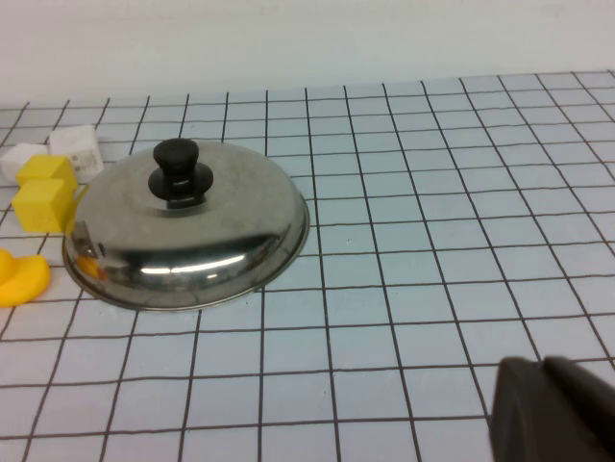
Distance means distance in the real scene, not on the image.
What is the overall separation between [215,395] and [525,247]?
0.289 metres

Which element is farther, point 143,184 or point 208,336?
point 143,184

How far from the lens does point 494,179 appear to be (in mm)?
578

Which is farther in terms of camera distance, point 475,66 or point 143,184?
point 475,66

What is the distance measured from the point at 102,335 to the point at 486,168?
0.396 metres

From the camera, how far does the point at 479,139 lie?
2.082 feet

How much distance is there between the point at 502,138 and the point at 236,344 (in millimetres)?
386

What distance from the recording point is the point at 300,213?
51.3 cm

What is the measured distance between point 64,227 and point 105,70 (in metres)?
0.263

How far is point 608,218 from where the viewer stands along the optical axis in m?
0.532

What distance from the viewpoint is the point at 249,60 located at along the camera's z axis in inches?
27.75

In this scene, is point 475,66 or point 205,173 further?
point 475,66

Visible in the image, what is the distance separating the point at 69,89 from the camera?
0.711 m

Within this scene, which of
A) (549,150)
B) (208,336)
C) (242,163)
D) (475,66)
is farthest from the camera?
(475,66)

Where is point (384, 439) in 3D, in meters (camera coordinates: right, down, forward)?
(0.049, 0.122, 0.365)

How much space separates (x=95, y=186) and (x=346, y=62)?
356 millimetres

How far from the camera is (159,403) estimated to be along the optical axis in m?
0.384

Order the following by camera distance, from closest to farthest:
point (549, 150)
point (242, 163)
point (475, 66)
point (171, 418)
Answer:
1. point (171, 418)
2. point (242, 163)
3. point (549, 150)
4. point (475, 66)

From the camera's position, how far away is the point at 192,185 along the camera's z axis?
477 millimetres

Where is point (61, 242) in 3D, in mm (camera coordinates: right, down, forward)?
(-211, -1, 508)

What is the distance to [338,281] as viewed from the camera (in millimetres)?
470

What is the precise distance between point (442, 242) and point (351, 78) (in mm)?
311

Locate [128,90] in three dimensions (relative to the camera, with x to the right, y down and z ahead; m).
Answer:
(-0.217, -0.187, 0.718)
